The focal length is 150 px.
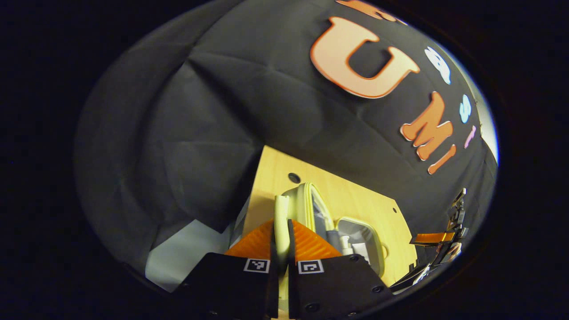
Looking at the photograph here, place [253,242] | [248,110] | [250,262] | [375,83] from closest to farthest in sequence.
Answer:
[250,262] < [253,242] < [375,83] < [248,110]

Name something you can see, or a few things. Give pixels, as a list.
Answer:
- suitcase (306, 200)
- table (355, 200)

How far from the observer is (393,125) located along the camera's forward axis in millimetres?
410

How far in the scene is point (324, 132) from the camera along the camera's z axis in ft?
1.685

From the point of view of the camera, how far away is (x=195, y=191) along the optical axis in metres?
0.667

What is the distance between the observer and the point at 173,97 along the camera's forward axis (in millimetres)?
339

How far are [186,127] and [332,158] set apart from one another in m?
0.628

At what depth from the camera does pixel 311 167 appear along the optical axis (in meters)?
0.648

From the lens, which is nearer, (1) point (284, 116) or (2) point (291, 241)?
(2) point (291, 241)

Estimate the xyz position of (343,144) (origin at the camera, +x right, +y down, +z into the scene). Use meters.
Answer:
(0.246, -0.085, 0.539)

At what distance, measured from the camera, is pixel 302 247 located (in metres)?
0.091

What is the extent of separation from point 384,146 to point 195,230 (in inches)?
52.70

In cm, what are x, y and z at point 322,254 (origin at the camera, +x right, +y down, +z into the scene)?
(2.8, 7.5, 7.9)

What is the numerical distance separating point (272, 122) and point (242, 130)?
0.137 metres

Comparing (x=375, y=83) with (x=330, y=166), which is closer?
(x=375, y=83)

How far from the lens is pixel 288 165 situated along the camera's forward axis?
57.7 cm

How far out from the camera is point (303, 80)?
0.372 m

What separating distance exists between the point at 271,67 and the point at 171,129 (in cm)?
43.7
